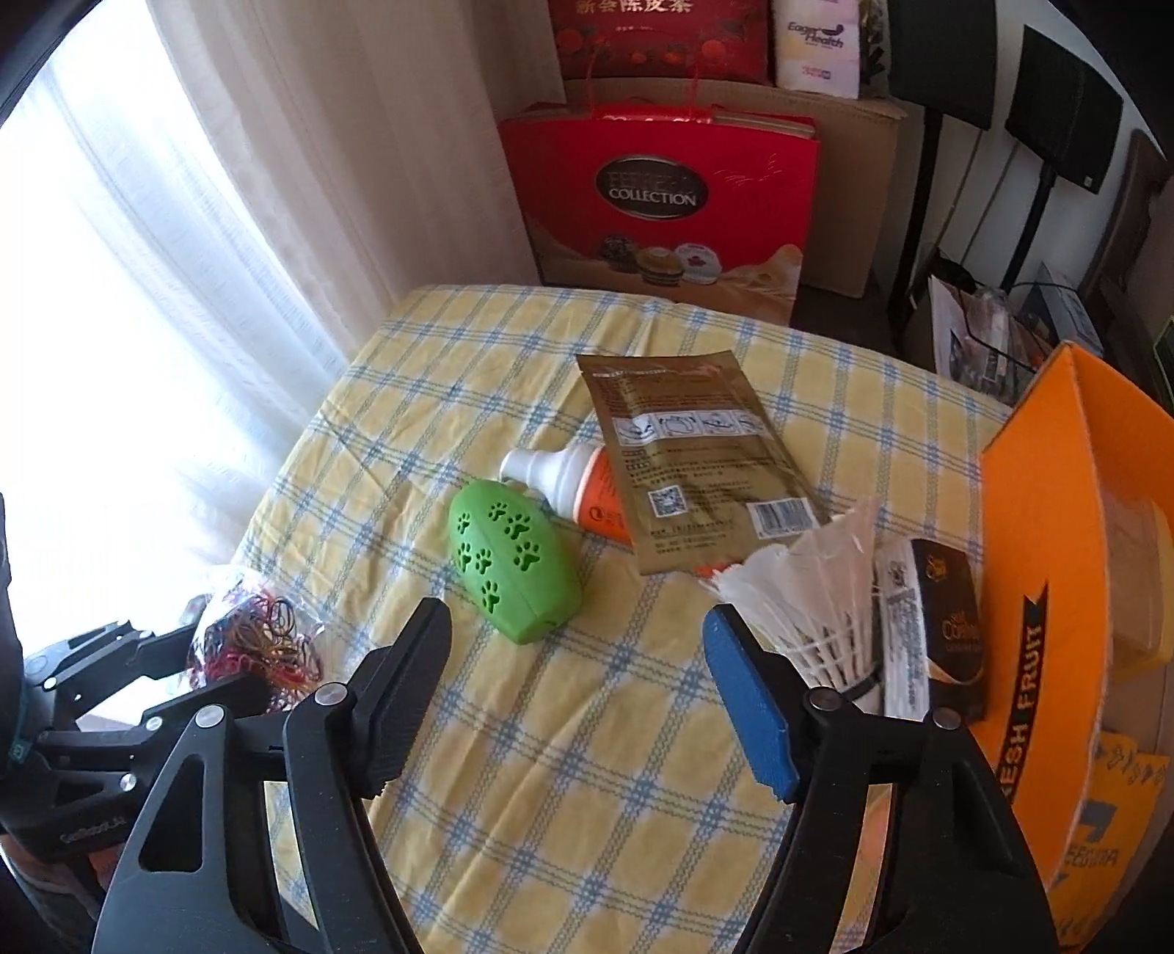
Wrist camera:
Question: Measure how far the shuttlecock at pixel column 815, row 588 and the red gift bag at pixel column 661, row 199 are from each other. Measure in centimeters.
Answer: About 41.0 centimeters.

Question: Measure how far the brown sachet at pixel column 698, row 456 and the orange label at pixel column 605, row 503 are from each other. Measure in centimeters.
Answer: About 4.1 centimeters.

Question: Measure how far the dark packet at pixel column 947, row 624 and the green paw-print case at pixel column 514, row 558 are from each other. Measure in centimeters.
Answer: About 16.1 centimeters.

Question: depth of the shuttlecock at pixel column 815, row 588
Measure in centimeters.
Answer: About 12.0 centimeters from the camera.

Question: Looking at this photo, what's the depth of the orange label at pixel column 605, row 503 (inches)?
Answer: Somewhere near 6.6 inches.

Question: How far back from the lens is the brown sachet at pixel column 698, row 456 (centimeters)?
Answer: The brown sachet at pixel column 698, row 456 sits about 17.2 centimeters away.

